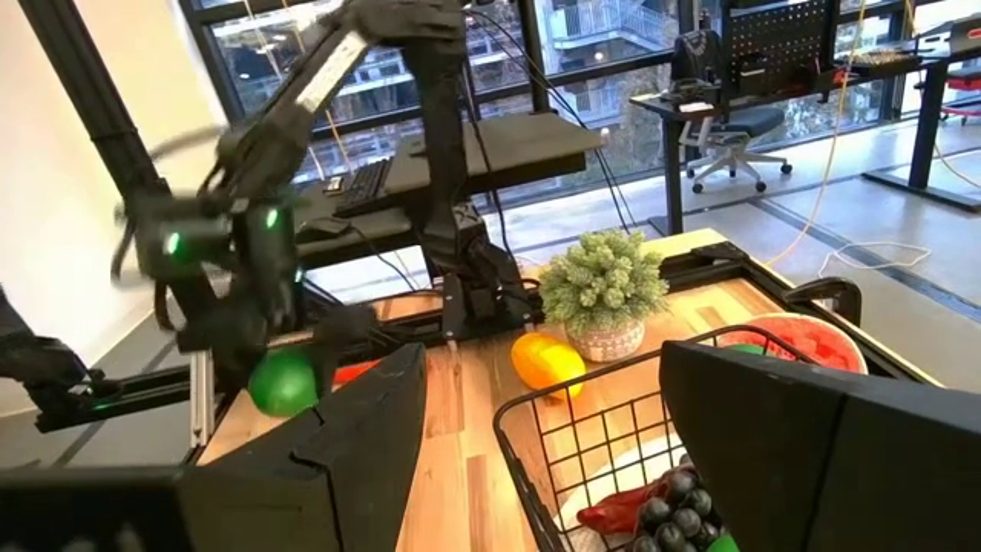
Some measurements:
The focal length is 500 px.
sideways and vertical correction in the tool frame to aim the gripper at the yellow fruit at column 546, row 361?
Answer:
It's 0.039 metres to the right and 0.213 metres down.
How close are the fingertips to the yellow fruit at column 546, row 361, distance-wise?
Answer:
The yellow fruit at column 546, row 361 is 0.424 metres away.
